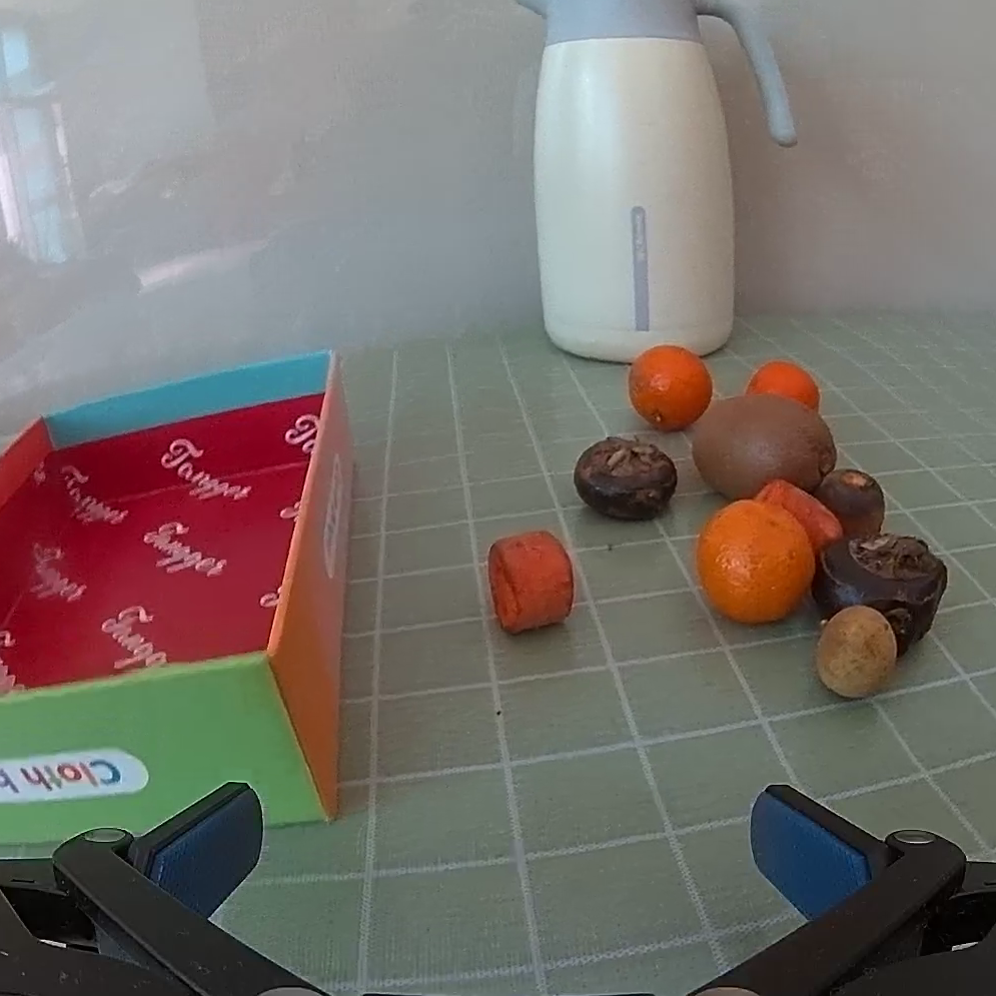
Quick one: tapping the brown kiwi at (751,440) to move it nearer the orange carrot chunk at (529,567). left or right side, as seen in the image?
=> Right
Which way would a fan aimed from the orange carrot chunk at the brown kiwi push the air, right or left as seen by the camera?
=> Right
